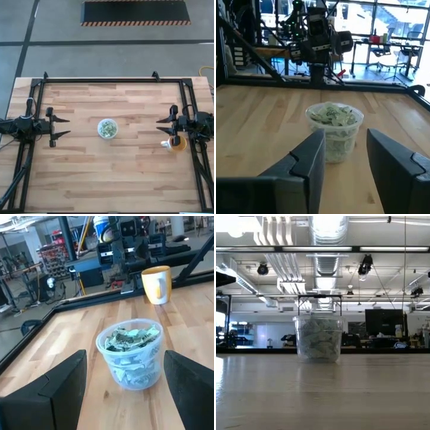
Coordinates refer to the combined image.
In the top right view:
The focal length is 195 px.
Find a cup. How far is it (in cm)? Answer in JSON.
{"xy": [334, 131], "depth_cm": 30.7}
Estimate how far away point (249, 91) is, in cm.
67.2
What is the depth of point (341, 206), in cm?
27.2
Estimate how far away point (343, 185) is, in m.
0.31
